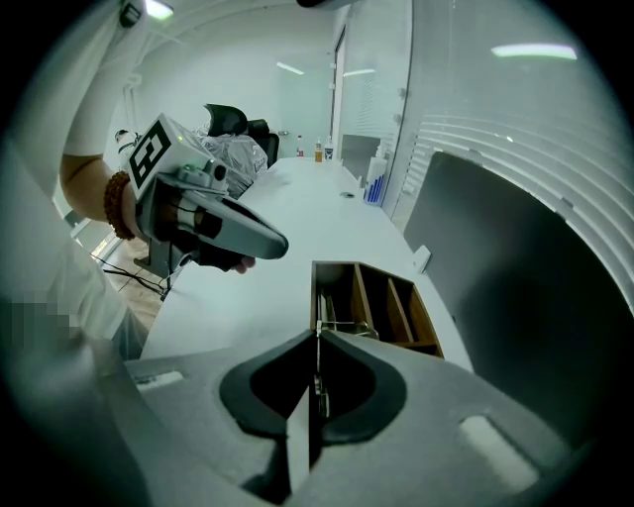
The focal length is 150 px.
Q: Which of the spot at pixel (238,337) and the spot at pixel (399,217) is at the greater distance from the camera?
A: spot at pixel (399,217)
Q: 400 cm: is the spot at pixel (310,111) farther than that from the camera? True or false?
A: false
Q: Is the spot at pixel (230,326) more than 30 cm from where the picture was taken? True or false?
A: false
